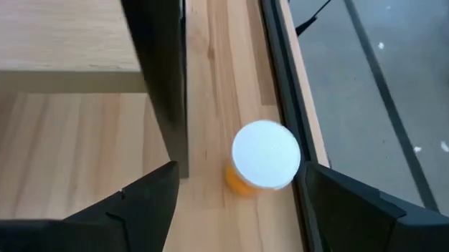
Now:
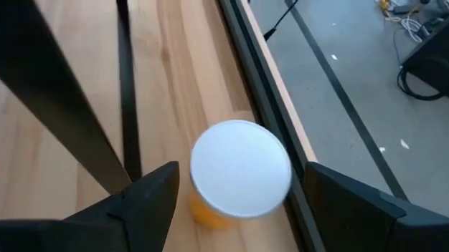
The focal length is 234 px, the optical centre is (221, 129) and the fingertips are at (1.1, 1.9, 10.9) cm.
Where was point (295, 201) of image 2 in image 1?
[300, 187]
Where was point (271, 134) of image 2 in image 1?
[289, 133]
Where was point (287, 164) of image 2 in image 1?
[298, 156]
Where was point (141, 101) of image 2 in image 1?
[190, 91]
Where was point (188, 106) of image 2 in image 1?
[226, 98]
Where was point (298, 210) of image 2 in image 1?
[302, 196]
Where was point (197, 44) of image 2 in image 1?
[238, 44]
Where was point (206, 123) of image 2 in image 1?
[239, 113]
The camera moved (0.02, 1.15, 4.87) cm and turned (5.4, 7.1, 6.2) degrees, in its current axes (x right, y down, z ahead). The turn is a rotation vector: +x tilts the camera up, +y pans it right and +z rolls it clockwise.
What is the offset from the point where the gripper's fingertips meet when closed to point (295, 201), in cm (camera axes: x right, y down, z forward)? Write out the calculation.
Same point in image 1: (300, 187)
Lens distortion: small
Without the rotation = (300, 187) rotated by (-5.4, -7.1, -6.2) degrees = (277, 201)
Shift in x = 277 - 295 = -18 px
Pixels from centre = 277 - 221 = 56 px
Depth = (focal length · move right - pixels from centre · move ahead) / shift = (234 · 0.02 - 56 · 4.87) / (-18) = (4.68 - 272.72) / (-18) = -268.04 / (-18) = 14.9 cm
Right of the camera = (x - centre x) · depth / focal length = (295 - 221) · 14.9 / 234 = 4.7 cm
Down from the camera = (y - centre y) · depth / focal length = (201 - 129) · 14.9 / 234 = 4.6 cm
From the fingertips = (right, down, depth) - fingertips = (4.7, 4.6, 14.9) - (1.1, 1.9, 10.9) = (3.6, 2.7, 4.0) cm
Between the fingers? no
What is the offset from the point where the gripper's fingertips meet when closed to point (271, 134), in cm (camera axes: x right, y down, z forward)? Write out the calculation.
Same point in image 1: (289, 133)
Lens distortion: small
Without the rotation = (289, 133) rotated by (-5.4, -7.1, -6.2) degrees = (260, 149)
Shift in y = 149 - 134 = 15 px
Pixels from centre = 149 - 129 = 20 px
Depth = (focal length · move down - pixels from centre · move ahead) / shift = (234 · 1.15 - 20 · 4.87) / 15 = (269.1 - 97.4) / 15 = 171.7 / 15 = 11.4 cm
Right of the camera = (x - centre x) · depth / focal length = (271 - 221) · 11.4 / 234 = 2.4 cm
Down from the camera = (y - centre y) · depth / focal length = (134 - 129) · 11.4 / 234 = 0.2 cm
From the fingertips = (right, down, depth) - fingertips = (2.4, 0.2, 11.4) - (1.1, 1.9, 10.9) = (1.3, -1.7, 0.5) cm
Between the fingers? maybe
